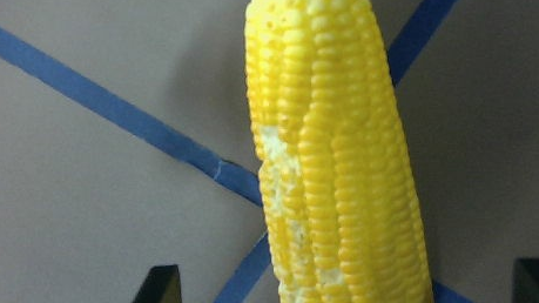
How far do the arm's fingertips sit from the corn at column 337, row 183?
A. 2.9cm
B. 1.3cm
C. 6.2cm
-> A.
